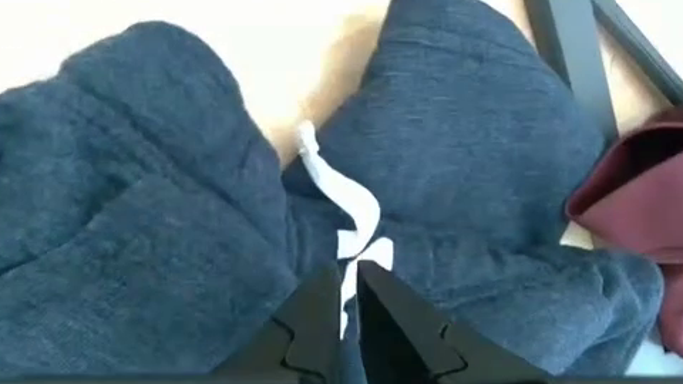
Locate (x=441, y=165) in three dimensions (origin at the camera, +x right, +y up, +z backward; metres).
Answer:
(0.036, 0.009, -0.169)

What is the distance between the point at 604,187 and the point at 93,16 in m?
0.207

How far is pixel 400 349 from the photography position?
73 millimetres

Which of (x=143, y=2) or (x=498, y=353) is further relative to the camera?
(x=143, y=2)

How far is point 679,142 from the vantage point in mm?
201

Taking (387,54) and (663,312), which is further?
(663,312)

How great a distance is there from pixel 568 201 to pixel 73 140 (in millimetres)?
194

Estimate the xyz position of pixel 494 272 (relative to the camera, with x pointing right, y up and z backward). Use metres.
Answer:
(0.056, -0.030, -0.177)

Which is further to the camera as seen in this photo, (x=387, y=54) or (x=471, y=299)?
(x=471, y=299)

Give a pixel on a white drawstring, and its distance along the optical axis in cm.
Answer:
[356, 202], 15.0 cm

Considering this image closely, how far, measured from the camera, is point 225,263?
0.307ft

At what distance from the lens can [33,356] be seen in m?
0.077

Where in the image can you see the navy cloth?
(98, 219)

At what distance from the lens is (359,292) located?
10.1 centimetres

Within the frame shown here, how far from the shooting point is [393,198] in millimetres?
163

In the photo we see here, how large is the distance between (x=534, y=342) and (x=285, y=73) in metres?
0.124

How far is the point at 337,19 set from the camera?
160mm

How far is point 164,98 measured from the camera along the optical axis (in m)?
0.093

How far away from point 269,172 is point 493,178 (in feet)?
0.335
